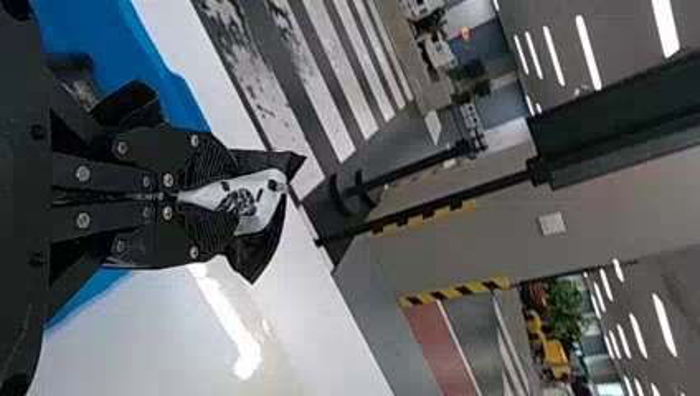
<question>Which is farther out, point x=177, y=289 or point x=626, y=28? Answer in a sentence.</question>
<answer>Point x=626, y=28 lies farther out.</answer>
<question>In terms of depth, which comes first from the camera: point x=677, y=322 or point x=595, y=380? Answer in a sentence.</question>
<answer>Point x=677, y=322 is nearer.</answer>
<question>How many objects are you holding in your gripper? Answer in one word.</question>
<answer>One</answer>
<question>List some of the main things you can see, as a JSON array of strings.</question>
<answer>["black gripper", "white object with dark markings held in the gripper", "white glossy surface", "blue object", "black and yellow striped edging", "striped floor markings", "green plants", "ceiling lights"]</answer>
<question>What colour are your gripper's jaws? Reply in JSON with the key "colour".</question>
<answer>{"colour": "black"}</answer>
<question>Depth estimate for point x=311, y=38, please. Tell me briefly.</question>
<answer>Looks like 2.85 meters.</answer>
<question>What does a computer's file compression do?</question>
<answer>It encodes a file's data in a more compact form so that it takes up less storage space.</answer>
<question>Is the camera more than 0.07 meters away from the spot at pixel x=248, y=202? (yes/no)</question>
<answer>yes</answer>
